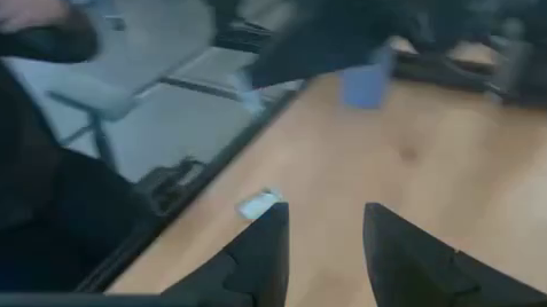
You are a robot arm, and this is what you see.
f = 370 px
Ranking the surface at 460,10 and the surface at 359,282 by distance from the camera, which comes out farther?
That would be the surface at 359,282.
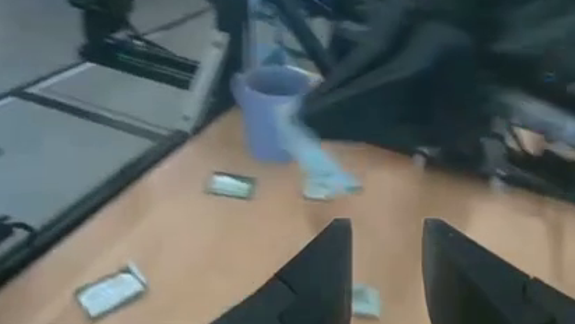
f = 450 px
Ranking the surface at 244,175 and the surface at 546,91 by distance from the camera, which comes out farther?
That would be the surface at 244,175.
